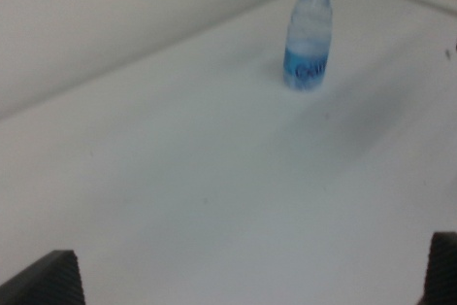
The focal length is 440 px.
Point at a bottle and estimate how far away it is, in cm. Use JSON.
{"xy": [308, 44], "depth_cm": 63.1}
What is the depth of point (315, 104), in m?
0.652
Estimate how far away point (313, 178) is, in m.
0.547
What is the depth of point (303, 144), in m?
0.590
